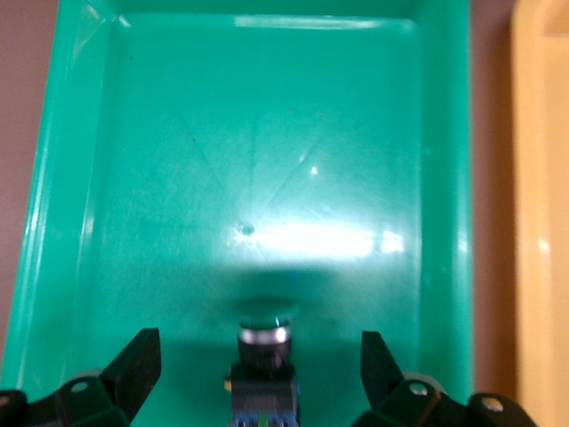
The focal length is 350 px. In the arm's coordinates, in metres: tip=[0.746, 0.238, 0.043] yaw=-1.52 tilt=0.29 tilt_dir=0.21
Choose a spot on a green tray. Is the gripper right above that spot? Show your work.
Green tray: pixel (242, 151)
Spot straight below the gripper: (267, 334)
Offset right in the picture ≈ -0.017 m
Offset up in the picture ≈ 0.109 m
Picture right, in the arm's axes = (cos(yaw), sin(yaw)) = (cos(-1.52), sin(-1.52)) = (0.051, -0.999)
Picture up, in the arm's axes = (-sin(yaw), cos(yaw)) = (0.999, 0.051)
Move = offset right * picture right + offset up * picture up = -0.017 * (0.051, -0.999) + 0.109 * (0.999, 0.051) = (0.108, 0.023) m
New position = tip + move = (0.746, 0.238) + (0.108, 0.023) = (0.854, 0.261) m
Distance to move = sqrt(0.108^2 + 0.023^2) = 0.110 m
Lined up (within 0.02 m)? 0.110 >= 0.02, so no
